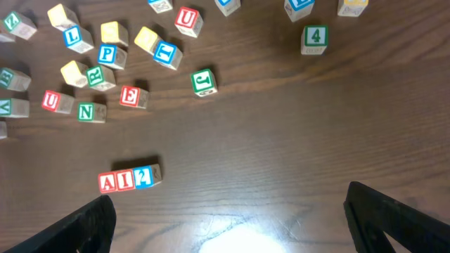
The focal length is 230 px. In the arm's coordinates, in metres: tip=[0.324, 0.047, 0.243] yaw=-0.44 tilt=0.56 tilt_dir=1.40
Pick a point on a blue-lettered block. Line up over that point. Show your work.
Blue-lettered block: pixel (167, 56)
Going straight down, the gripper lands at: (251, 167)
Error right in the image ≈ -0.122 m
Error up in the image ≈ 0.165 m
Image right, in the arm's axes = (cos(yaw), sin(yaw)) = (cos(-0.44), sin(-0.44)) = (0.905, -0.426)
Image up, in the arm's axes = (-sin(yaw), cos(yaw)) = (0.426, 0.905)
Move = error right × image right + error up × image up = -0.122 × (0.905, -0.426) + 0.165 × (0.426, 0.905) = (-0.040, 0.201) m
Target = tip + move = (0.324, 0.047) + (-0.040, 0.201) = (0.284, 0.248) m
Distance to move = √((-0.040)² + 0.201²) = 0.205 m
Lined up before moving (within 0.02 m)? 0.205 ≥ 0.02, so no
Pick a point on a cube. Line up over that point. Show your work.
Cube: pixel (63, 17)
Going straight down, the gripper lands at: (251, 167)
Error right in the image ≈ -0.310 m
Error up in the image ≈ 0.245 m
Image right, in the arm's axes = (cos(yaw), sin(yaw)) = (cos(-0.44), sin(-0.44)) = (0.905, -0.426)
Image up, in the arm's axes = (-sin(yaw), cos(yaw)) = (0.426, 0.905)
Move = error right × image right + error up × image up = -0.310 × (0.905, -0.426) + 0.245 × (0.426, 0.905) = (-0.176, 0.354) m
Target = tip + move = (0.324, 0.047) + (-0.176, 0.354) = (0.148, 0.401) m
Distance to move = √((-0.176)² + 0.354²) = 0.395 m
Lined up before moving (within 0.02 m)? 0.395 ≥ 0.02, so no
